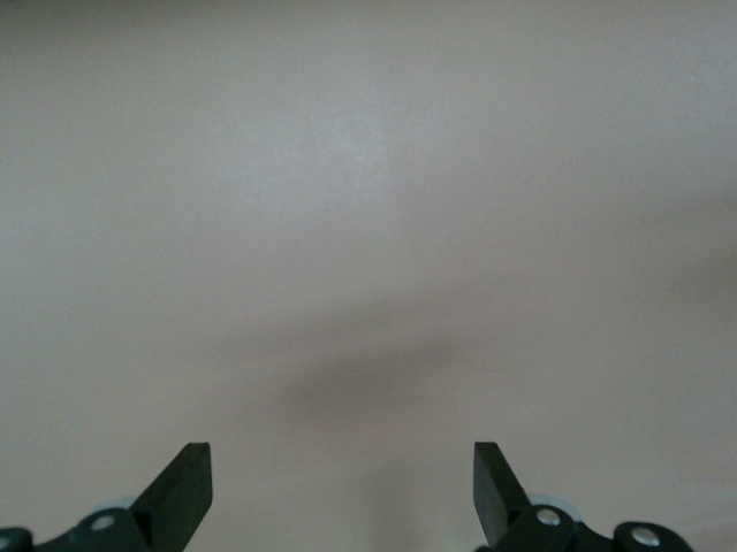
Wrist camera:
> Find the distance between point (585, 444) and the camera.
642 millimeters
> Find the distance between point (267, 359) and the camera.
601 millimeters
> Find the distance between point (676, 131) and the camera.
583 millimeters
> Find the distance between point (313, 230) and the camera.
579 millimeters
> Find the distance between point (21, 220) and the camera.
558 millimeters
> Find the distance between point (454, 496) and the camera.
642 millimeters
